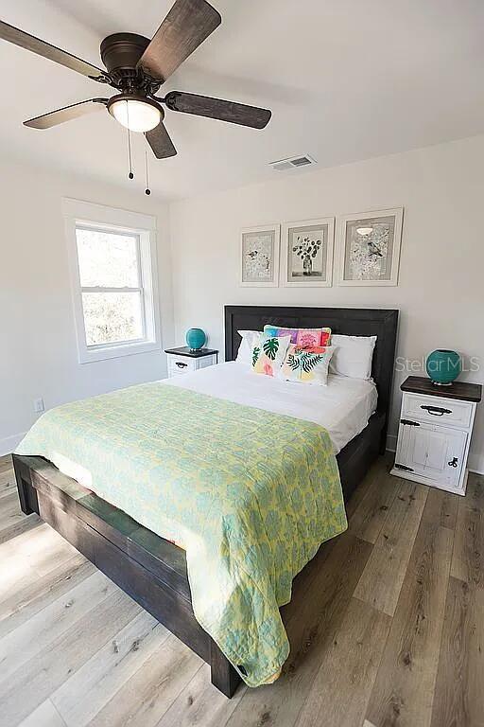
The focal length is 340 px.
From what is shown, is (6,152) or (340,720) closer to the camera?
(340,720)

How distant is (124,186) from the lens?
3.60 metres

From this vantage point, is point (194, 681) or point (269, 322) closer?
point (194, 681)

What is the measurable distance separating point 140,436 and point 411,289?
243cm

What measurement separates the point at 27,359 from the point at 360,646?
325cm

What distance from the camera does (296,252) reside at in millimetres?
3340

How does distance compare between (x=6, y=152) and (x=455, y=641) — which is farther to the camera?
(x=6, y=152)

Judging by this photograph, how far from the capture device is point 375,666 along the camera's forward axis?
1331 mm

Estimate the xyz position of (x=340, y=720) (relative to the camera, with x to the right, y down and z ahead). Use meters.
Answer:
(0.34, 1.22, 1.16)

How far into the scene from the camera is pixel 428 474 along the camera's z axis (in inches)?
102

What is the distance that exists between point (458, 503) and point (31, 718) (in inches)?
100

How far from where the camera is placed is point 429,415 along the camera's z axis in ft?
8.27

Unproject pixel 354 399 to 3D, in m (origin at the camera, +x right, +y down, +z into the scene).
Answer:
(0.78, 0.25, 2.36)

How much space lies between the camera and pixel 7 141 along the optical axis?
8.09 ft

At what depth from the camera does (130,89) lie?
1535 mm

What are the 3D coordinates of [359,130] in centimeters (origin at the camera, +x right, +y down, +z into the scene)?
(80, -159, 232)

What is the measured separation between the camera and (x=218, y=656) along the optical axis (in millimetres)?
1213

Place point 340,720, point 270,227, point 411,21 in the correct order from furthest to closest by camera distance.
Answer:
point 270,227, point 411,21, point 340,720

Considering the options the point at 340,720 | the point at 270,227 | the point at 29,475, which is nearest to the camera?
the point at 340,720

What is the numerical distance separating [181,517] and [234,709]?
2.19 ft

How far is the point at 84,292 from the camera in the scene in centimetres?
358

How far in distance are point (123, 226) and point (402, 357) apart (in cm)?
318

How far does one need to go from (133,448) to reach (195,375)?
1.39 m
